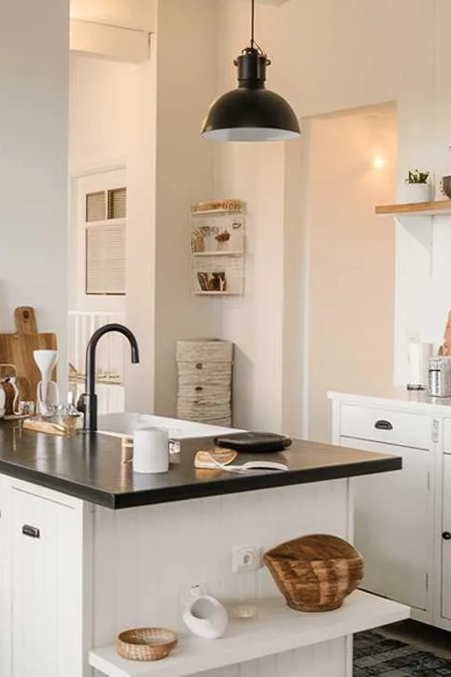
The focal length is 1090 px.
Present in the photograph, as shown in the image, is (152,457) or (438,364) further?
(438,364)

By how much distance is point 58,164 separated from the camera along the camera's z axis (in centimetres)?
449

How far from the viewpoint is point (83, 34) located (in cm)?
638

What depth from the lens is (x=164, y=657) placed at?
2.73m

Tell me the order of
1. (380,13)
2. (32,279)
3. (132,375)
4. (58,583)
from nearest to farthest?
1. (58,583)
2. (32,279)
3. (380,13)
4. (132,375)

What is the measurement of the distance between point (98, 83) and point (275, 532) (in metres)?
4.89

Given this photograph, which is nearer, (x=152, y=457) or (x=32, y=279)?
(x=152, y=457)

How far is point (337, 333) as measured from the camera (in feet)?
21.2

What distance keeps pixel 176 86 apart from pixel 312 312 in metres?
1.63

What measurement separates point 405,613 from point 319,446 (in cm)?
63

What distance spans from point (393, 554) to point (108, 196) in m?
3.75

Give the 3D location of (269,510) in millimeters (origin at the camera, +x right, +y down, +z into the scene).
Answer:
(127, 494, 3150)

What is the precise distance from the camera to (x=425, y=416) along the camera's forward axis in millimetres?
4452

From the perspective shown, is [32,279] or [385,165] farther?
[385,165]

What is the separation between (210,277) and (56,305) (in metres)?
2.34

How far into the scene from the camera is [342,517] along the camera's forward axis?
10.9 feet

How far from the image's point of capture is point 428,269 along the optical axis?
5.19 meters

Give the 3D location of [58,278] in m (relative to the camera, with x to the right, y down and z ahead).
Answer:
(-0.69, -0.25, 4.51)

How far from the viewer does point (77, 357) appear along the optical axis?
833cm

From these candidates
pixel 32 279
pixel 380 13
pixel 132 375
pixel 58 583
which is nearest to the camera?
pixel 58 583

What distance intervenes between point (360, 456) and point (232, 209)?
344 cm

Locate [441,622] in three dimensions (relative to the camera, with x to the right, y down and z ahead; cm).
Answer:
(87, 114, 440)

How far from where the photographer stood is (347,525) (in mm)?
3341
